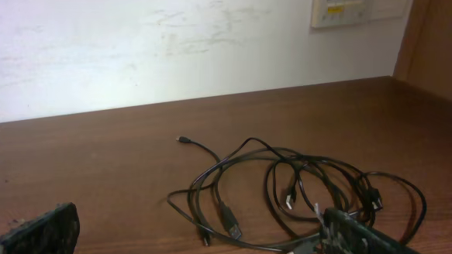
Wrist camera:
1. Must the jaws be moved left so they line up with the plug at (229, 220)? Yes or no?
no
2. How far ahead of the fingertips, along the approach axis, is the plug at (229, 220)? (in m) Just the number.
0.145
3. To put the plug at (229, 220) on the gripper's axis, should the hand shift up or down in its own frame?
down
